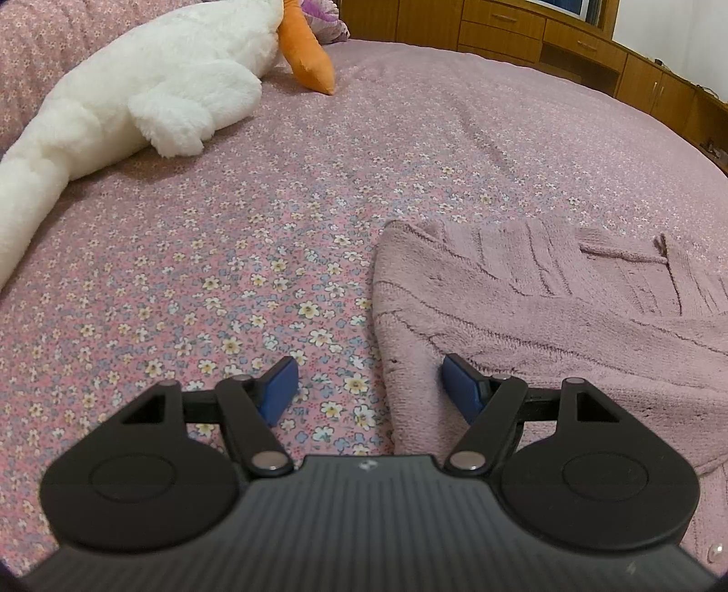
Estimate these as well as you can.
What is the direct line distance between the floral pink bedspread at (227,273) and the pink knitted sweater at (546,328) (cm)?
It comes to 20.3 cm.

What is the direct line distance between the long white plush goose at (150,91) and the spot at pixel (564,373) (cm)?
It comes to 44.8 cm.

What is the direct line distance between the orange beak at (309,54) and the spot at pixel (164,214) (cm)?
It comes to 39.8 cm.

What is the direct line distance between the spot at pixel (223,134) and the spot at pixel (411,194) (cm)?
It comes to 26.6 cm.

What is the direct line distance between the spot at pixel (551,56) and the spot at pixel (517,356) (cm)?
It comes to 257.5 cm.

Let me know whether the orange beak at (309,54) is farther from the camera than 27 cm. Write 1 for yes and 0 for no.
1

